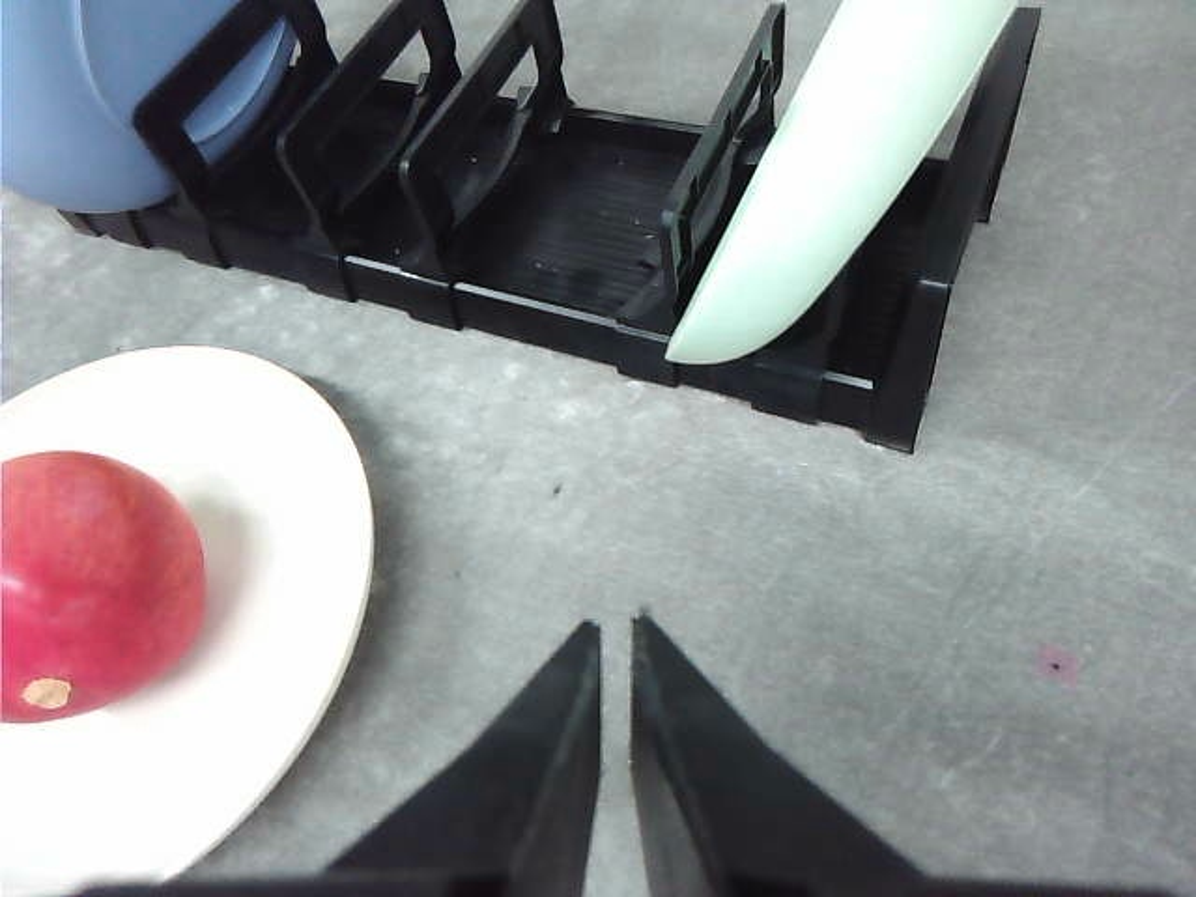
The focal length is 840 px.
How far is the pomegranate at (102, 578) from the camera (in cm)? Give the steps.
Actual size ≈ 7.1 cm
Endpoints: (102, 456), (102, 705)
Size in the image = 705 - 456 = 249 px
Depth = focal length · actual size / size in the image = 840 · 7.1 / 249 = 24.0 cm
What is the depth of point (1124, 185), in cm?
31.3
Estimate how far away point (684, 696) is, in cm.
9.9
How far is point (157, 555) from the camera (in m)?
0.245
